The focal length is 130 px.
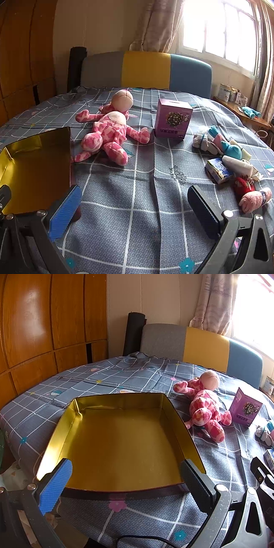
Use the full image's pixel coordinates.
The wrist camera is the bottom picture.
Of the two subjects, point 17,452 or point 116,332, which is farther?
point 116,332

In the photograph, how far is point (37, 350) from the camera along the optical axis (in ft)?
2.041

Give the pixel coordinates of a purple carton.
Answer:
[246,410]

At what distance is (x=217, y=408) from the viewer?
307 millimetres

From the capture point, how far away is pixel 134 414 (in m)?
0.374

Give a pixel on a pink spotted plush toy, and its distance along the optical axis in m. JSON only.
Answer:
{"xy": [206, 410], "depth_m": 0.258}

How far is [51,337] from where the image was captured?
69.3 cm

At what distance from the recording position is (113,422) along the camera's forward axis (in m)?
0.344

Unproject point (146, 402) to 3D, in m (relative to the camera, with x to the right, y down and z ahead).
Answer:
(0.031, -0.024, 0.394)

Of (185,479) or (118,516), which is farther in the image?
(118,516)

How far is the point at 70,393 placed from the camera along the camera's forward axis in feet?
1.602

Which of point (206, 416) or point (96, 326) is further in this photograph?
point (96, 326)

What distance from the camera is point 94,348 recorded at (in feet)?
3.851

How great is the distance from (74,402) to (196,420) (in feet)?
1.088

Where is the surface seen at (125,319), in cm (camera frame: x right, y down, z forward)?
(-10.1, -102.3, 117.8)

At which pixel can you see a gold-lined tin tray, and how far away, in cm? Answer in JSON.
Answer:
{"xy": [84, 408], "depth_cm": 38.3}

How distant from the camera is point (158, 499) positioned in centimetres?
18.0

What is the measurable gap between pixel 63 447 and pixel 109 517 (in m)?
0.192

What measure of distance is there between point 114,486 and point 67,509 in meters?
0.098

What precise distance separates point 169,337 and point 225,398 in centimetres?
67.8
